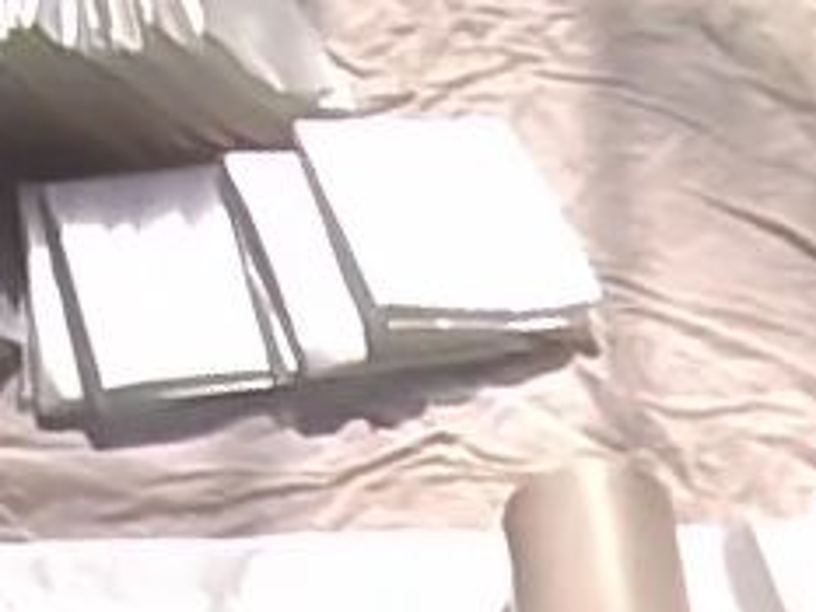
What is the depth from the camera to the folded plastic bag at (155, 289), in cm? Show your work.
Edge pixels: (30, 296), (260, 296)
True size across the view ≈ 6.3 cm
Size in pixels = 260 - 30 = 230 px
Focal length ≈ 1950 px
Depth = focal length · true size / size in pixels = 1950 · 6.3 / 230 = 53.4 cm
